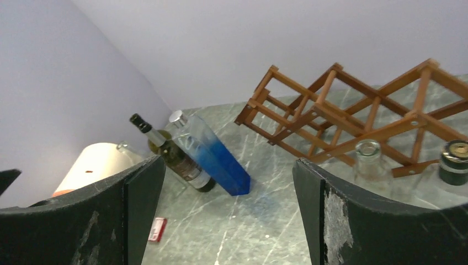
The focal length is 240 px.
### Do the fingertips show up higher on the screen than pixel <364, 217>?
Yes.

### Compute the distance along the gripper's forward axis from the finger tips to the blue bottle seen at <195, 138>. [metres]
Estimated 0.235 metres.

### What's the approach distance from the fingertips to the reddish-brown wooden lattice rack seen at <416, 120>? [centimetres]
About 14.7 centimetres.

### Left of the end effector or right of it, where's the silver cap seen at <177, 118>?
Left, no doubt.

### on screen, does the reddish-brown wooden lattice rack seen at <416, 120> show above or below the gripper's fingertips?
The reddish-brown wooden lattice rack seen at <416, 120> appears above the gripper's fingertips in the frame.

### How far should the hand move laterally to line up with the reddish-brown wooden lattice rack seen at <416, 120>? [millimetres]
257 millimetres right, roughly.

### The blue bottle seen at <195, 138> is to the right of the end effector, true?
no

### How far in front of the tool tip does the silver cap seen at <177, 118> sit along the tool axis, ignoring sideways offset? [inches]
9.9 inches in the pointing direction.

